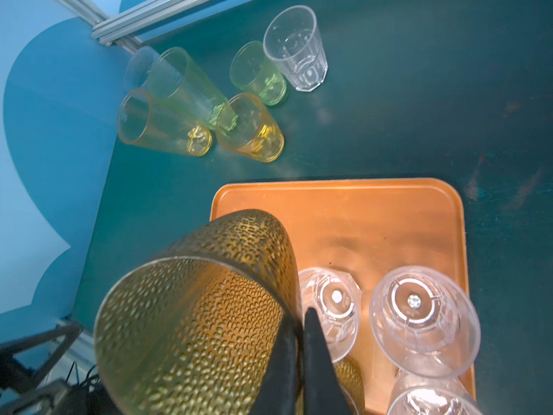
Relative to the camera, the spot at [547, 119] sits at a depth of 238 millimeters.
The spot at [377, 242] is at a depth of 306 millimeters.
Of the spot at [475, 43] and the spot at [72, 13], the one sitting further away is the spot at [72, 13].
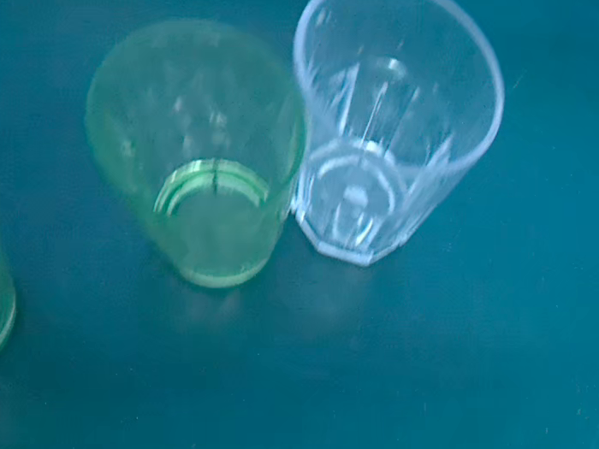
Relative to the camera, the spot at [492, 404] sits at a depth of 272 millimeters.
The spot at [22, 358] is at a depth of 256 millimeters.
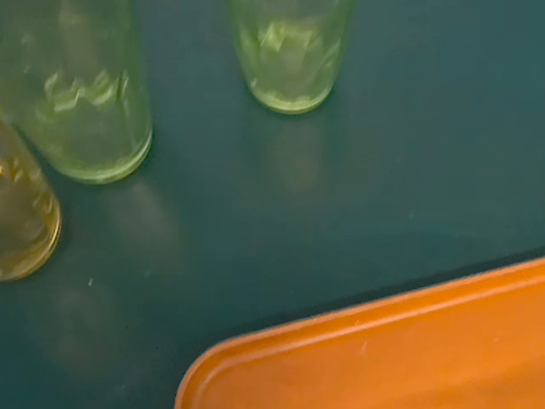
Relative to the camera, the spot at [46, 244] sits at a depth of 321 millimeters.
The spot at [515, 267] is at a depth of 311 millimeters.
